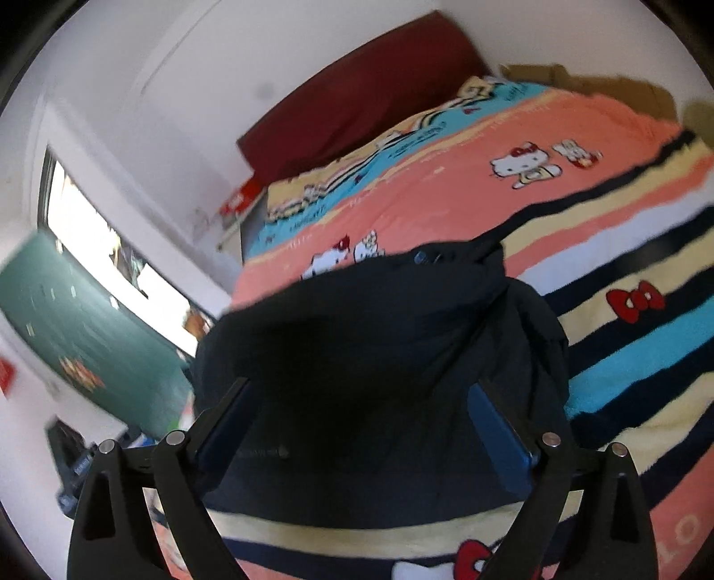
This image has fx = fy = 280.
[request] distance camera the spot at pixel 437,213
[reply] 0.517 m
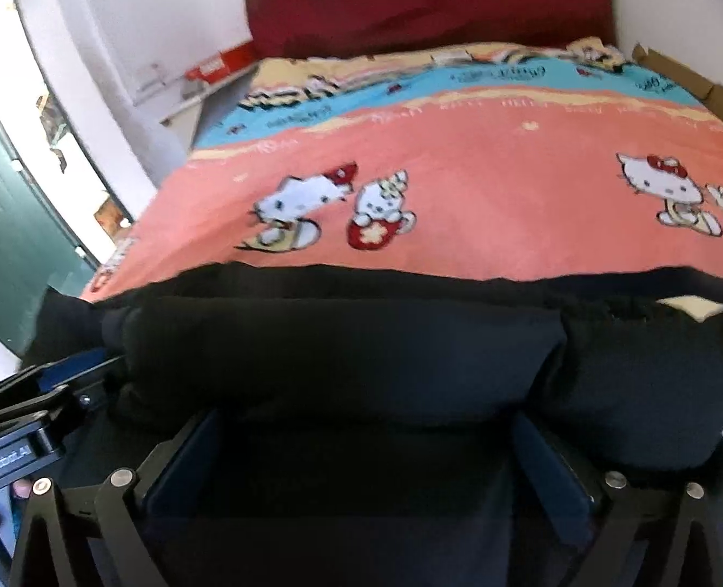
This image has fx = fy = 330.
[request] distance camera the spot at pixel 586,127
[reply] 0.418 m
